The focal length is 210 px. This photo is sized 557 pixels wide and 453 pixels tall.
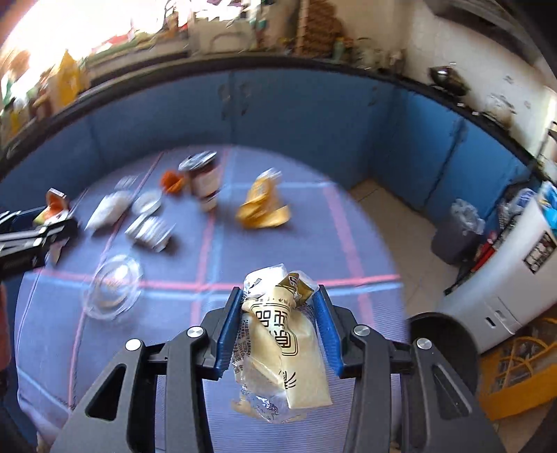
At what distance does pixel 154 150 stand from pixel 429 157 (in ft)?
4.430

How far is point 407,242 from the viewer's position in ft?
3.483

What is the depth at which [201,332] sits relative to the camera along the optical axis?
7.3 centimetres

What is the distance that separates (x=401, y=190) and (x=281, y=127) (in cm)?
102.0

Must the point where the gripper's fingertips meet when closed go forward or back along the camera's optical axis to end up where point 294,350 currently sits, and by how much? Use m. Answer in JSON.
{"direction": "back", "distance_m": 0.050}

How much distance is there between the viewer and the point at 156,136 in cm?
42.5

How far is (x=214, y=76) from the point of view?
41.1 cm

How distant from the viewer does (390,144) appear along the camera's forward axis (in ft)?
3.809

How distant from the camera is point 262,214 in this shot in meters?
0.248

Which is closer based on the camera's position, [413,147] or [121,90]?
[121,90]

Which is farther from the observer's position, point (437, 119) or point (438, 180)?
point (438, 180)

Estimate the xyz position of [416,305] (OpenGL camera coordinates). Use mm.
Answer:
(643, -315, -803)

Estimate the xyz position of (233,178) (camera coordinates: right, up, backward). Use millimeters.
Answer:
(-66, 88, -306)

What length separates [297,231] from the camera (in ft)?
0.791

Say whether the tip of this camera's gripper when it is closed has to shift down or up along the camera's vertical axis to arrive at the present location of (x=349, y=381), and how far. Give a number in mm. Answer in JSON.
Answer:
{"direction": "down", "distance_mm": 79}

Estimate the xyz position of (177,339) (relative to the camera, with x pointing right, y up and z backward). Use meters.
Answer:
(-0.038, -0.038, -0.067)

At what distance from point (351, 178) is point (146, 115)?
1.154 metres

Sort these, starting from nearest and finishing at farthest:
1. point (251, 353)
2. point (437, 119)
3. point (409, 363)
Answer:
point (409, 363)
point (251, 353)
point (437, 119)

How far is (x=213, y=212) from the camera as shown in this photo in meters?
0.257

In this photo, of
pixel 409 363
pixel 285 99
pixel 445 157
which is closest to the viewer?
pixel 409 363

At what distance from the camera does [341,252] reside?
0.224 metres

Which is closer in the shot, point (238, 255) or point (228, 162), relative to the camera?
point (238, 255)

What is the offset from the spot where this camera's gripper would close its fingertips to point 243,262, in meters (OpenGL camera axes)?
(-0.035, 0.011, -0.082)

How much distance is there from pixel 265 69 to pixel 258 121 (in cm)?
17.2

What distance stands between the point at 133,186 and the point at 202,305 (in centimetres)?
25.4

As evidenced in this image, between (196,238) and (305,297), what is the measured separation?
163mm

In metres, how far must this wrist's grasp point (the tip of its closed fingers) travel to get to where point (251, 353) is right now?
0.048
